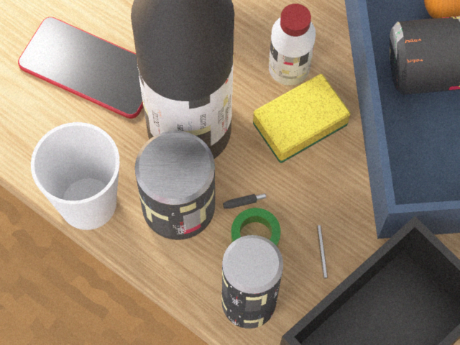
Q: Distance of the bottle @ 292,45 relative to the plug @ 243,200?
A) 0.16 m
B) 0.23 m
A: A)
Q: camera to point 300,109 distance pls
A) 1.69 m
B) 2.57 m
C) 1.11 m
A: C)
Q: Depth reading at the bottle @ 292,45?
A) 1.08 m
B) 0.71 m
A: A)
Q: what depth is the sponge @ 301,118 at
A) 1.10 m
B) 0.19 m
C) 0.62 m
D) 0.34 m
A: A)
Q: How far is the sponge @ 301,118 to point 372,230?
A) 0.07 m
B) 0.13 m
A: B)
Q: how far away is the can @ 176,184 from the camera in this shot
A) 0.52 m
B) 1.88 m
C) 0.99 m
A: C)
